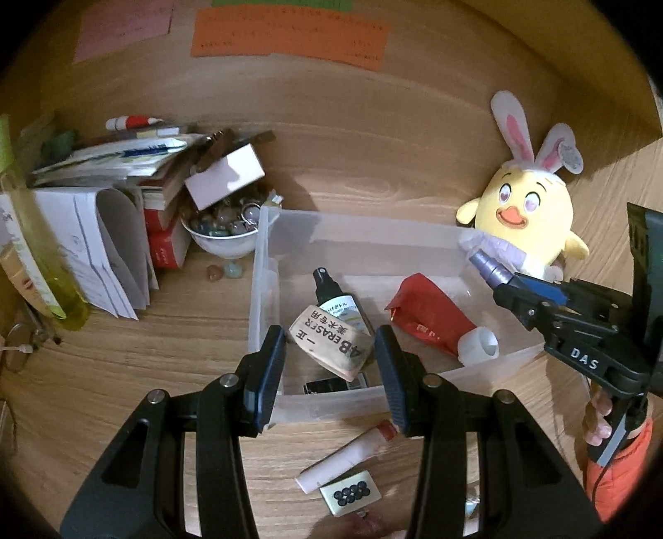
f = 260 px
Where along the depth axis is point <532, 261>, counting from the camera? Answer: 23.6 centimetres
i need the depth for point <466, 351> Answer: 19.8 centimetres
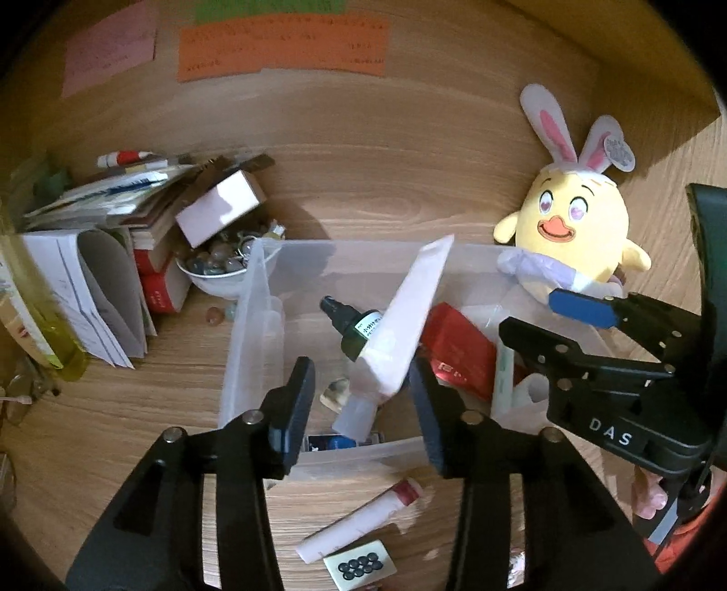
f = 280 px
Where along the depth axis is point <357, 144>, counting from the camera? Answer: 26.1 centimetres
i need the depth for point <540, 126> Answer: 24.4 centimetres
